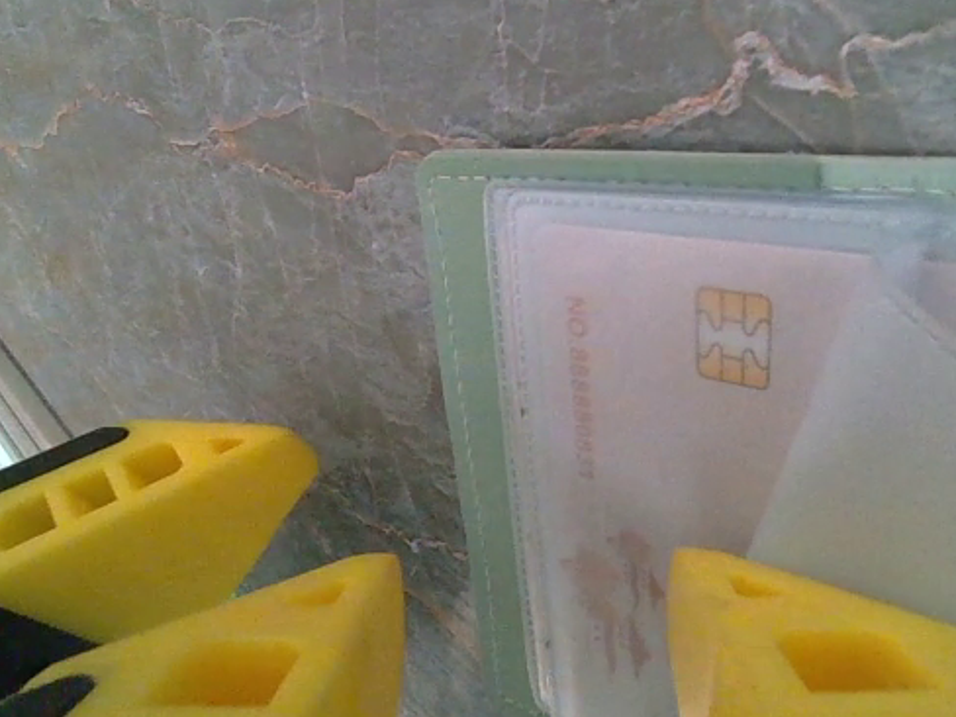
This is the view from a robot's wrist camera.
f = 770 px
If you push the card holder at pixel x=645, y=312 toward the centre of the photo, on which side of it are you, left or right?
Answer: right
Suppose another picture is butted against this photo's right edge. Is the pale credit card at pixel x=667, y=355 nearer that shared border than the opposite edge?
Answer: yes
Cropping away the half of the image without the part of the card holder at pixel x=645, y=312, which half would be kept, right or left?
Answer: right
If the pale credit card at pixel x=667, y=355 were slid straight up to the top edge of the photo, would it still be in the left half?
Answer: no
